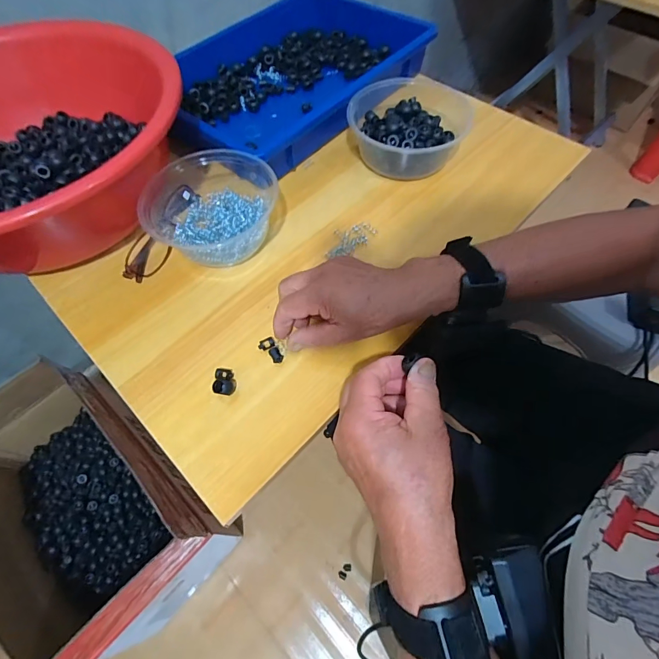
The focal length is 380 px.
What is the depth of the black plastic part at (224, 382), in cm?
33.6
